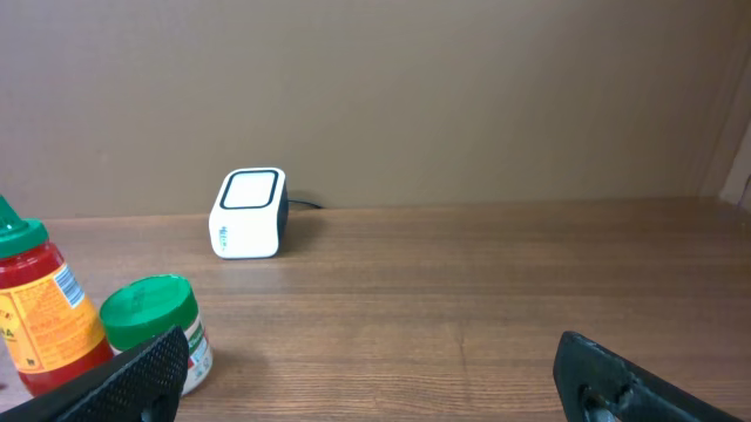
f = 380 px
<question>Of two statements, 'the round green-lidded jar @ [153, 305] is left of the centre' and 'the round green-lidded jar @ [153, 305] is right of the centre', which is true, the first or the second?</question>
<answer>The first.</answer>
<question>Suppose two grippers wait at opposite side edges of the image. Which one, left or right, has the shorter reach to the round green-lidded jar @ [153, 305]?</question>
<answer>Left.</answer>
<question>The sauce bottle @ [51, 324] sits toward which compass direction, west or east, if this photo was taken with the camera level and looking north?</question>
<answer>West.</answer>
